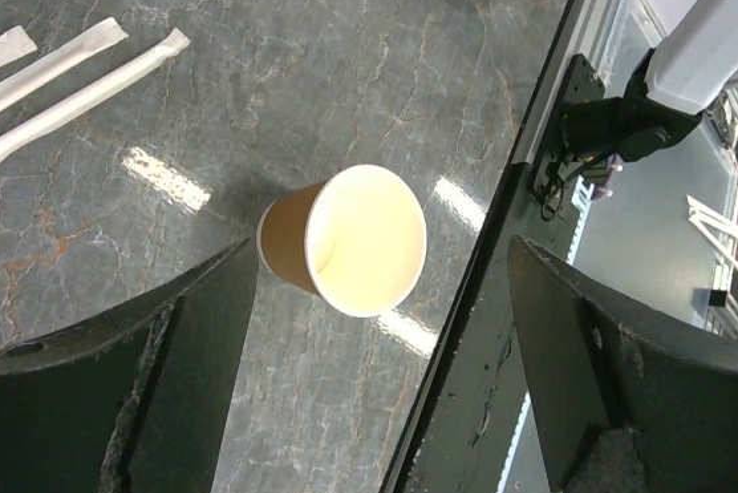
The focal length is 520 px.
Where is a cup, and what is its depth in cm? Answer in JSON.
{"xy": [344, 237], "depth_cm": 38.4}
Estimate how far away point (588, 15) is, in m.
0.658
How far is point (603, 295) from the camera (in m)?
0.098
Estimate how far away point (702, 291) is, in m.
0.825
